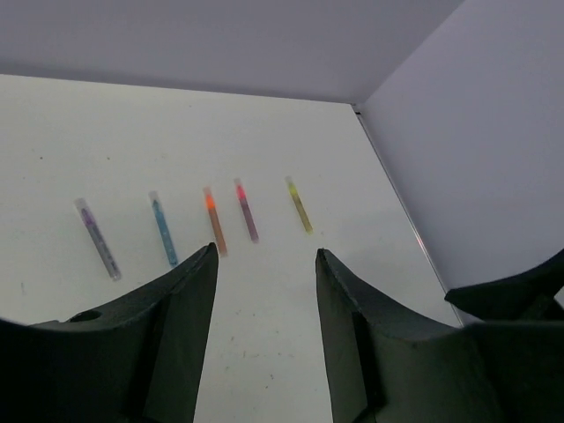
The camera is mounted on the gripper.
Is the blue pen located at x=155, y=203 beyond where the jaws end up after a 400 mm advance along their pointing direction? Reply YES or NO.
NO.
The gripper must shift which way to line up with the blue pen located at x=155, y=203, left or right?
Left.
